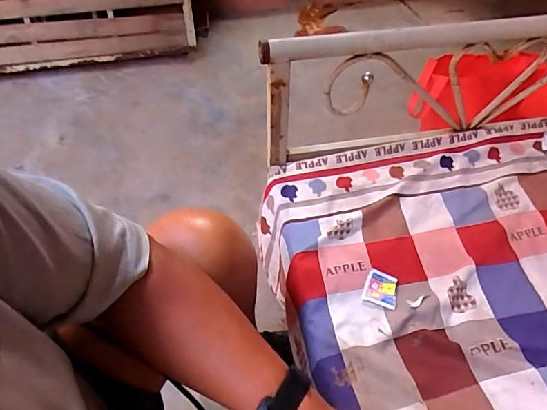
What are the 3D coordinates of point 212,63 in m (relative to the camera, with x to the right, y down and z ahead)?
(-0.217, -0.503, 1.414)

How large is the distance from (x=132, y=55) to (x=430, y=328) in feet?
4.143

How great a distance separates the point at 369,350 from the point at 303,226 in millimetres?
206

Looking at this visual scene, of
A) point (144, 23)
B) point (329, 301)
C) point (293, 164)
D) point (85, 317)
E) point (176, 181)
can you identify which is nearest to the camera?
point (85, 317)

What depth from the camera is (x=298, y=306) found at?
0.546 meters

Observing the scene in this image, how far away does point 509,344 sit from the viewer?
48.6 cm

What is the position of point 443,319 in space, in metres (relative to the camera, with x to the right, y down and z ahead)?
(0.216, 0.146, 0.509)

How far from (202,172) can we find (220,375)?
0.862 m

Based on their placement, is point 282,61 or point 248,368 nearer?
point 248,368

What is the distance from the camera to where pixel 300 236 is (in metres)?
0.597

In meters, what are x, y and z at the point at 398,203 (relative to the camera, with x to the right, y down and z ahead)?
(0.198, -0.002, 0.631)

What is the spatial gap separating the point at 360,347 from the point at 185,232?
25.4 centimetres

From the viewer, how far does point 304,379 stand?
1.133 feet

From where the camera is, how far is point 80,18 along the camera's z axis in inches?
48.52

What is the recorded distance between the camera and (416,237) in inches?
23.72

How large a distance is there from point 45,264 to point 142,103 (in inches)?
44.07

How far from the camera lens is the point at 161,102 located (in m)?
1.281

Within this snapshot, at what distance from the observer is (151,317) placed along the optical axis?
0.348 m

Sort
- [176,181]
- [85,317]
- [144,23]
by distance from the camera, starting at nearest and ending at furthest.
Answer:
[85,317] < [176,181] < [144,23]

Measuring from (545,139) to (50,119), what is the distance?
1.331 metres

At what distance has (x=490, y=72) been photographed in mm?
981

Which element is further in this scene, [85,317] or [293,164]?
[293,164]

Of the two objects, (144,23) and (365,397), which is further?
(144,23)
